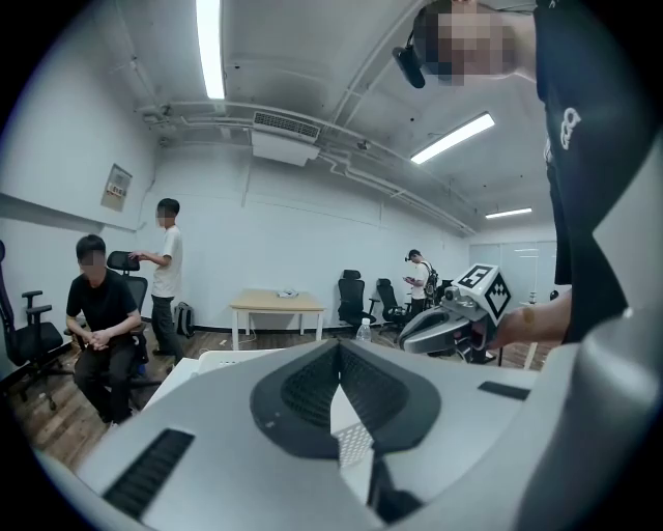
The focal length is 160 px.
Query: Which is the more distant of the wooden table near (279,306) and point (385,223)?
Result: point (385,223)
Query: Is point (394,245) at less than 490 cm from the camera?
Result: yes
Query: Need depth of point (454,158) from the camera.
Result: 243 cm
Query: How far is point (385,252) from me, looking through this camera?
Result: 326 cm
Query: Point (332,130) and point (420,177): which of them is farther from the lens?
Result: point (420,177)
